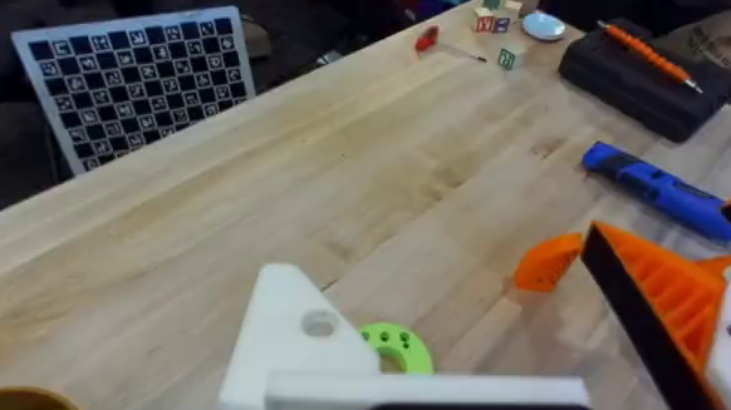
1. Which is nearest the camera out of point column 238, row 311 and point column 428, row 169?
point column 238, row 311
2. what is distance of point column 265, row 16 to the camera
2.489 meters
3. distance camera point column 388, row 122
0.678 meters
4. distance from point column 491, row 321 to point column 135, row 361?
0.352 meters
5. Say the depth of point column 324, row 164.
0.613 meters
